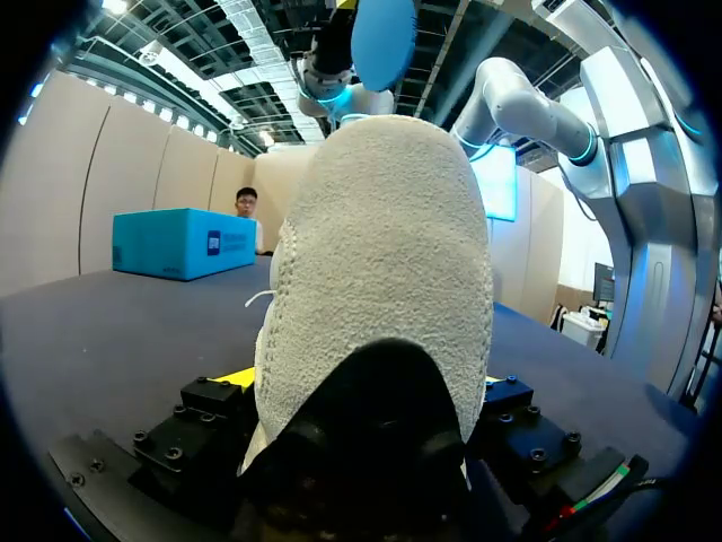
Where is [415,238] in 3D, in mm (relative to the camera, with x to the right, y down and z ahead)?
(17, -11, 69)

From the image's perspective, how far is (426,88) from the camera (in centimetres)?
303.2

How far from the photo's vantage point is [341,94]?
36.9cm

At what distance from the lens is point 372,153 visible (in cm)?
7.3

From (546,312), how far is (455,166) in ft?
10.75

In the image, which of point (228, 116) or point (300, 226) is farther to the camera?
point (228, 116)

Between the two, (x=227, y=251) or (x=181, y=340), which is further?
(x=227, y=251)

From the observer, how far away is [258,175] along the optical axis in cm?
247.1

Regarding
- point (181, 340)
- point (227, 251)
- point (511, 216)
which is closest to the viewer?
point (181, 340)

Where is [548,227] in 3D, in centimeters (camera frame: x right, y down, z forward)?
(227.0, -58.7, 213.6)

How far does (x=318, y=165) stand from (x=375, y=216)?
0.099 ft

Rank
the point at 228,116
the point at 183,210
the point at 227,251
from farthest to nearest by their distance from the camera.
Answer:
the point at 228,116
the point at 227,251
the point at 183,210

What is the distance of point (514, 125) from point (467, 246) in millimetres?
475

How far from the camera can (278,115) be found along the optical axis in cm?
415.7

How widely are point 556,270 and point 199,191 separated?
13.959ft

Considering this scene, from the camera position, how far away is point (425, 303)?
0.07m

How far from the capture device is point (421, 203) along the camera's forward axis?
0.07 meters

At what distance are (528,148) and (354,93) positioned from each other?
14.859 feet

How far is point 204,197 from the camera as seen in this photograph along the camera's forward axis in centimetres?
205.3

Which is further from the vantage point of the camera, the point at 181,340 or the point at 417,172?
the point at 181,340

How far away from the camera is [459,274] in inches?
2.68

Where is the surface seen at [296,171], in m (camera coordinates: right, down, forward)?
(-0.693, -1.172, 2.406)

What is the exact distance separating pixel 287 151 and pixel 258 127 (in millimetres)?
3294
